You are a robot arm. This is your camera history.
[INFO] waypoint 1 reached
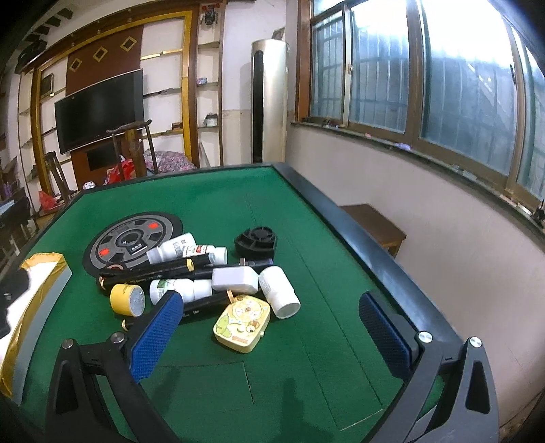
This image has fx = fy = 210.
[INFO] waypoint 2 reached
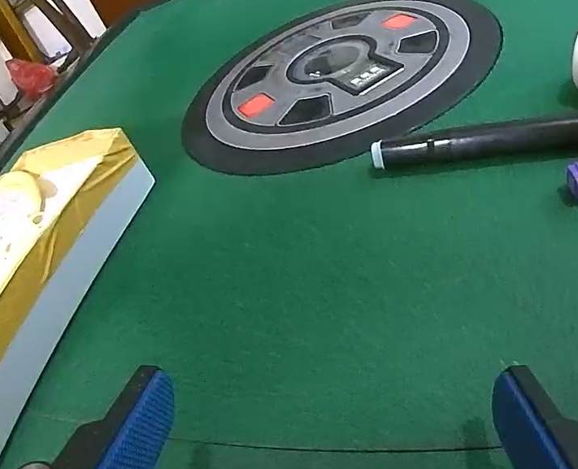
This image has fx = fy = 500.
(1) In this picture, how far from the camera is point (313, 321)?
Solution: 189 millimeters
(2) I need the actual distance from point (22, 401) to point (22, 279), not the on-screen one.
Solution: 61 millimeters
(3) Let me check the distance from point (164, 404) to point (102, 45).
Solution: 707 millimeters
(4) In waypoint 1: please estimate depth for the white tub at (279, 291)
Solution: 222 millimeters
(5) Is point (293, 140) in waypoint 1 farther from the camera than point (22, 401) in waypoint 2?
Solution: yes
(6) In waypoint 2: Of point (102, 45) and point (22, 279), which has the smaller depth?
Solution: point (22, 279)
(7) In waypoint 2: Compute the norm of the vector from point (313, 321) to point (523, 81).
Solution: 171 millimeters
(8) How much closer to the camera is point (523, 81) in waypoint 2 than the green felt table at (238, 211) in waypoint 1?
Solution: 210 millimeters
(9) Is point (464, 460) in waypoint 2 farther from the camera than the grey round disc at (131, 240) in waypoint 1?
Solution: no
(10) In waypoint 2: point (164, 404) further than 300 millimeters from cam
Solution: no
